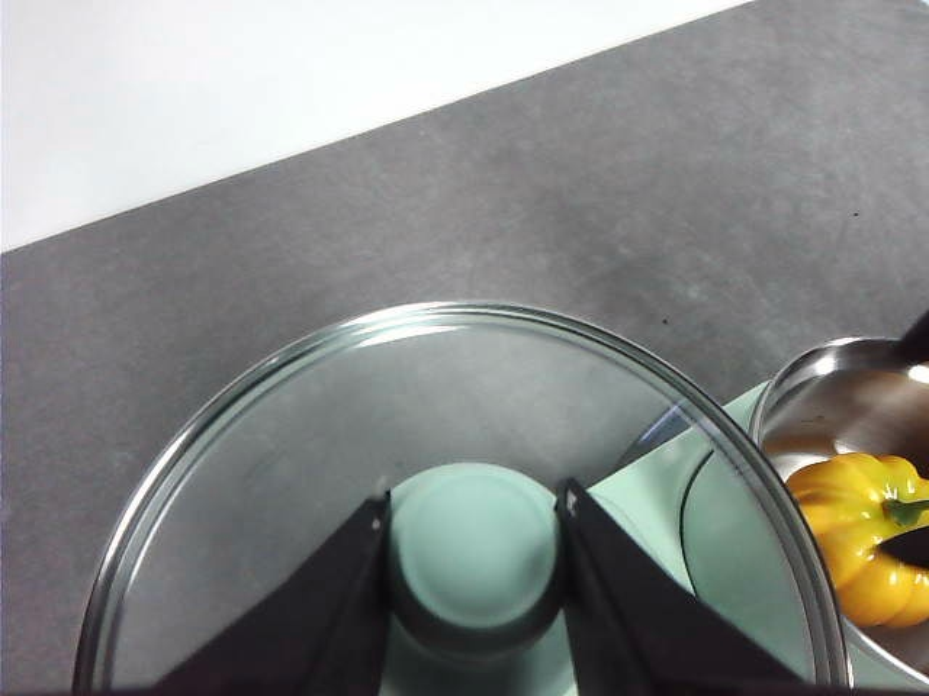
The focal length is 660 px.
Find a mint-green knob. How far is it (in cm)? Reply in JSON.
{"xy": [475, 587], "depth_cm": 10.1}
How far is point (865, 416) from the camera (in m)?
0.33
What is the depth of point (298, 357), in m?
0.16
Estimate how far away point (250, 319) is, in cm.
45.8
